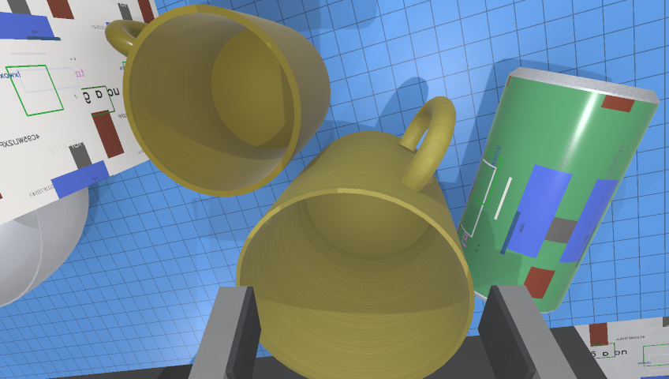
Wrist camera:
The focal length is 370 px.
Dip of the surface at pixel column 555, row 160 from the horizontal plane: 19°
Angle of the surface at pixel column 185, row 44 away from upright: 1°
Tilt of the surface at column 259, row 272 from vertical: 0°
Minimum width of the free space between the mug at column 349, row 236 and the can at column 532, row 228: 9 mm
